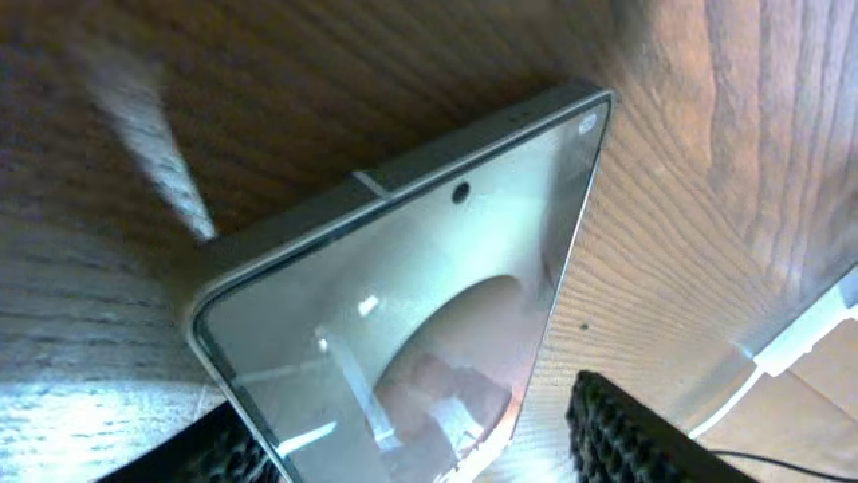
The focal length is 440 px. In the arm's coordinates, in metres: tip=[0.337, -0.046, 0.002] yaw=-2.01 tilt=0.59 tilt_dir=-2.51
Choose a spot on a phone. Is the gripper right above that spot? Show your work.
Phone: at (365, 309)
Spot straight below the gripper: (416, 376)
Error right in the picture ≈ -0.010 m
Error up in the picture ≈ 0.030 m
Picture right, in the arm's axes = (cos(yaw), sin(yaw)) = (cos(-2.01), sin(-2.01)) = (-0.425, -0.905)
Picture up, in the arm's axes = (-sin(yaw), cos(yaw)) = (0.905, -0.425)
Move = error right × picture right + error up × picture up = -0.010 × (-0.425, -0.905) + 0.030 × (0.905, -0.425) = (0.031, -0.004) m
Goal = tip + move = (0.337, -0.046) + (0.031, -0.004) = (0.368, -0.050) m
Distance to move = √(0.031² + (-0.004)²) = 0.031 m
Lined up (within 0.02 m)? 0.031 ≥ 0.02, so no
